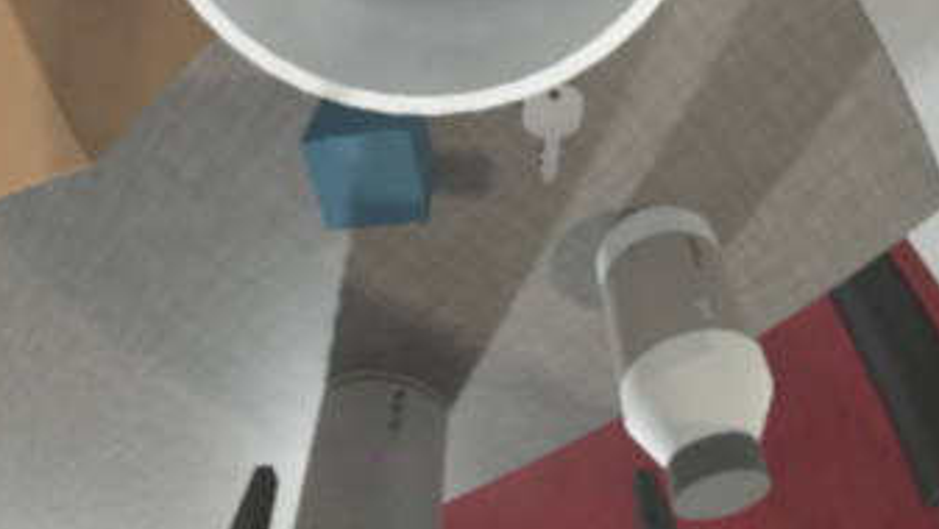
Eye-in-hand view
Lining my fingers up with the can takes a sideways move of 1.3 in left.
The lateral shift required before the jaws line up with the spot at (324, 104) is 1.7 in left.
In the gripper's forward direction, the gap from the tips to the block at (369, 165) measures 3.6 in.
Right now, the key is 4.9 in from the gripper tips.
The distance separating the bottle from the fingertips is 3.3 in.
